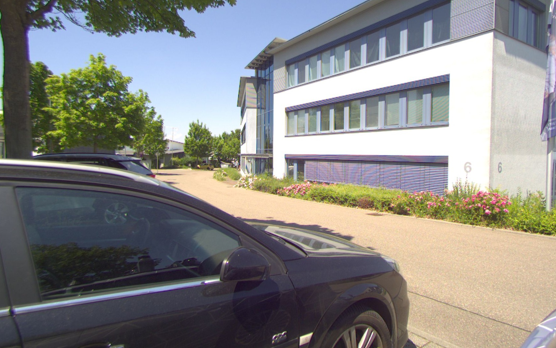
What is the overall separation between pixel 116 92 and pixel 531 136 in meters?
23.6

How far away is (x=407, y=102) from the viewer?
17009mm

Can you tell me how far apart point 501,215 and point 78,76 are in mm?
23808

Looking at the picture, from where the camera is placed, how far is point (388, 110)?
16.4 m

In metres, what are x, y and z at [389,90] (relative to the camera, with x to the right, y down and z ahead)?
(5.37, -3.87, 15.72)

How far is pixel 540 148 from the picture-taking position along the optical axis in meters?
14.1

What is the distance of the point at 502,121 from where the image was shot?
12243 mm

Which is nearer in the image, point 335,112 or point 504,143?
point 504,143

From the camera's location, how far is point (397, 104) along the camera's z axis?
1564 centimetres

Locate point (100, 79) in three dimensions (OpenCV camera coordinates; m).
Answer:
(-11.90, -6.12, 22.24)

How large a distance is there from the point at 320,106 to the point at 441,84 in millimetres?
8070

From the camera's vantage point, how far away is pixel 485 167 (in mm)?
12189

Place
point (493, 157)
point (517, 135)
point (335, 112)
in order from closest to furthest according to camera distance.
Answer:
point (493, 157) → point (517, 135) → point (335, 112)

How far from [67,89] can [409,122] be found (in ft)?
68.8

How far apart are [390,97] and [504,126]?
5.27 m

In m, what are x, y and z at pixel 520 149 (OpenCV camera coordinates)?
(9.69, -0.94, 13.04)

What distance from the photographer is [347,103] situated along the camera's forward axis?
1835 centimetres

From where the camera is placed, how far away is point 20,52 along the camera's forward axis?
4268 millimetres

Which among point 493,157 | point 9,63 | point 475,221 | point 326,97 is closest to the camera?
point 9,63

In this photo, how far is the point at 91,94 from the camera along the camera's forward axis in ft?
79.3

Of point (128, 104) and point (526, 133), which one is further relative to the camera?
point (128, 104)

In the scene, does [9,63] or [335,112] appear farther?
[335,112]

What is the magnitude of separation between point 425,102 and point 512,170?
4.21m
